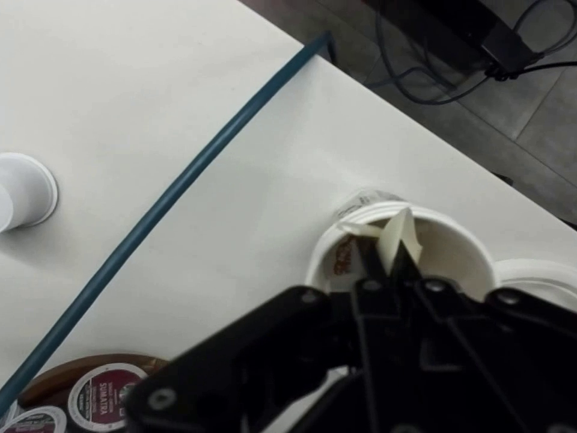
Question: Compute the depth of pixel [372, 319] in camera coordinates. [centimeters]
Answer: 10.4

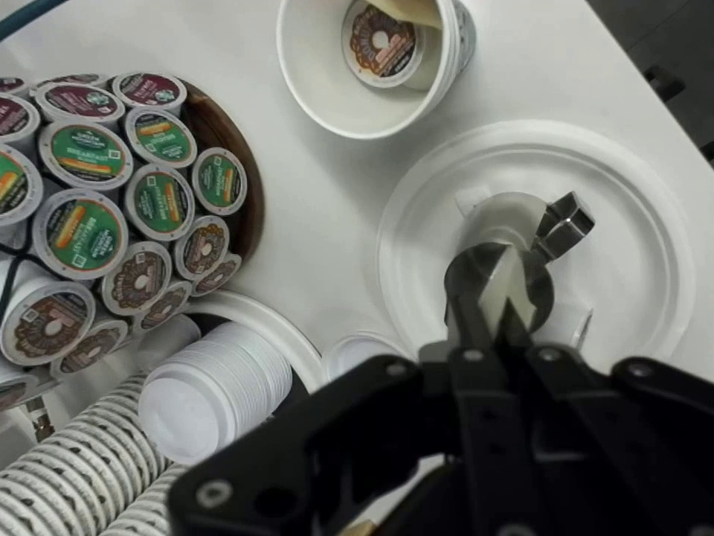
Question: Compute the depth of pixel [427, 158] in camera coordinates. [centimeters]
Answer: 38.9

